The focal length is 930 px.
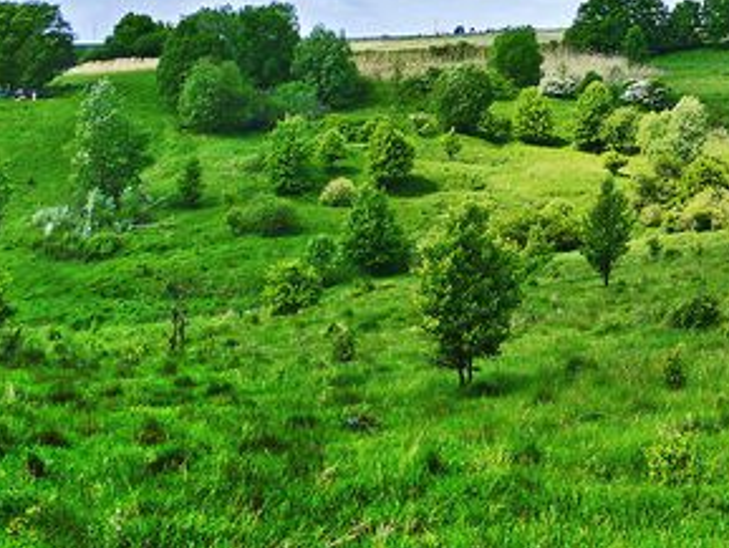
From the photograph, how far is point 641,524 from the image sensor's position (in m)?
7.36

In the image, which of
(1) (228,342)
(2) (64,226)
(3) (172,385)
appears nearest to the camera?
(3) (172,385)

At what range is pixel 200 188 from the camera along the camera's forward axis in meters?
78.7

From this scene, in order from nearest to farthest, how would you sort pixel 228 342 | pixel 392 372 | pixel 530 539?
pixel 530 539 → pixel 392 372 → pixel 228 342

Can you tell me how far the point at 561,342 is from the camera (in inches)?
1144

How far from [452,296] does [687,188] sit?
5578 cm

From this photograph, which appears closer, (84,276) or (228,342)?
(228,342)

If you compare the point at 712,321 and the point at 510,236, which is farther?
the point at 510,236

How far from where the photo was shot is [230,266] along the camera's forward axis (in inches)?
2454

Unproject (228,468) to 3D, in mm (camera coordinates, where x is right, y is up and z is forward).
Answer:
(-1277, -1866, 9492)

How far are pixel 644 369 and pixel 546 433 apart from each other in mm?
8229

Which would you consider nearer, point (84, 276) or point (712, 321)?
point (712, 321)

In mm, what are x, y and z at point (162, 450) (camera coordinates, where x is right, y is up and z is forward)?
(-2085, -1852, 10481)

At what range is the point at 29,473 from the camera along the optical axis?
9176 mm

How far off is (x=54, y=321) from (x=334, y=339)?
2600cm

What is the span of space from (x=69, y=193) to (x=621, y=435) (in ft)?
248

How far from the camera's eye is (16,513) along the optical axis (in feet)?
23.2

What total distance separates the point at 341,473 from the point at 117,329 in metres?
36.1

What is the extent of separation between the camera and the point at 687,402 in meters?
16.6

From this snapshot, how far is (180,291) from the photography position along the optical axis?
5641cm

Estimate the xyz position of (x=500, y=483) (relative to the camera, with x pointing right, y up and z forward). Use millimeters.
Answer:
(1342, -2045, 9179)

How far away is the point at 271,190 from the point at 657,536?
73816 mm

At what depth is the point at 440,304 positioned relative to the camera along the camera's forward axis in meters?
22.4
